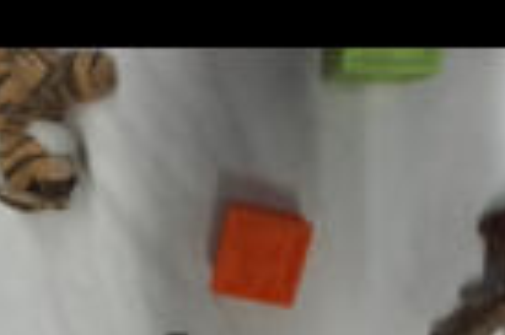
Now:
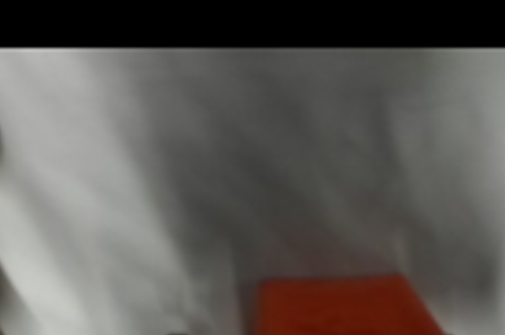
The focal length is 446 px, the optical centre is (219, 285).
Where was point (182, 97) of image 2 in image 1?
[216, 93]
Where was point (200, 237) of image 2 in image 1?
[204, 166]
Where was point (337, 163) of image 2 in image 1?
[280, 146]
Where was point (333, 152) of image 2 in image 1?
[280, 140]
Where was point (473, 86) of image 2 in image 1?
[346, 127]
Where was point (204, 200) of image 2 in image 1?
[212, 147]
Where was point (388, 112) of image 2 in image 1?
[308, 128]
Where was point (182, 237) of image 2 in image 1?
[195, 163]
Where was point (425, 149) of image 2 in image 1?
[321, 150]
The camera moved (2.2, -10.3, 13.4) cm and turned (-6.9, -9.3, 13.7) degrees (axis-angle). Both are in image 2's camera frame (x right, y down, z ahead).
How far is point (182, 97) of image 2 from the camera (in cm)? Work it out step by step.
Match in image 1: (216, 93)
Lens distortion: small
With the camera's turn undone = (216, 93) rotated by (6.9, 9.3, -13.7) degrees = (235, 23)
Shift in y = 23 - 97 = -74 px
Pixels from centre = 23 - 285 = -262 px
Depth = (focal length · move down - pixels from centre · move ahead) / shift = (446 · (-10.3) - (-262) · 13.4) / (-74) = (-4593.8 - (-3510.8)) / (-74) = -1083 / (-74) = 14.6 cm
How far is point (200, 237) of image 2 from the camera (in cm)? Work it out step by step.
Match in image 1: (204, 166)
Lens distortion: small
With the camera's turn undone = (204, 166) rotated by (6.9, 9.3, -13.7) degrees = (241, 105)
Shift in y = 105 - 237 = -132 px
Pixels from centre = 105 - 285 = -180 px
Depth = (focal length · move down - pixels from centre · move ahead) / shift = (446 · (-10.3) - (-180) · 13.4) / (-132) = (-4593.8 - (-2412)) / (-132) = -2181.8 / (-132) = 16.5 cm
